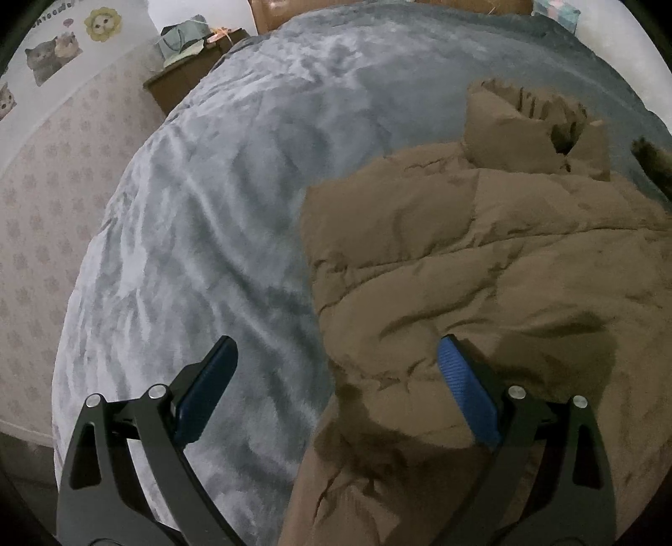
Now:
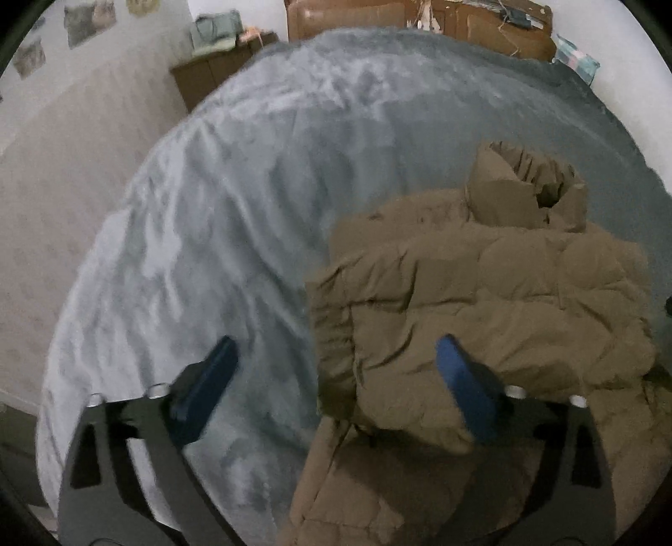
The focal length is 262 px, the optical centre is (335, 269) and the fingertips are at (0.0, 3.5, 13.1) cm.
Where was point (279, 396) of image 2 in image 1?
[256, 423]
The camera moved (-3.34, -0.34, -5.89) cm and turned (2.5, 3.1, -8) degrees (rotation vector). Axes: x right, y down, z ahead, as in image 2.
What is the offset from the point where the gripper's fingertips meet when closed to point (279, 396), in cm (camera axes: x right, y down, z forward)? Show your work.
In image 1: (256, 423)
Lens distortion: too large to triangulate
Depth ≈ 21.1 cm
Right of the camera ≈ -4.9 cm
Down from the camera ≈ 11.3 cm
From the fingertips = (right, down, depth) − fingertips = (-4.9, 11.3, 21.1) − (0.0, 3.5, 13.1) = (-4.9, 7.8, 8.0) cm
Would the fingertips close on that exact spot? no
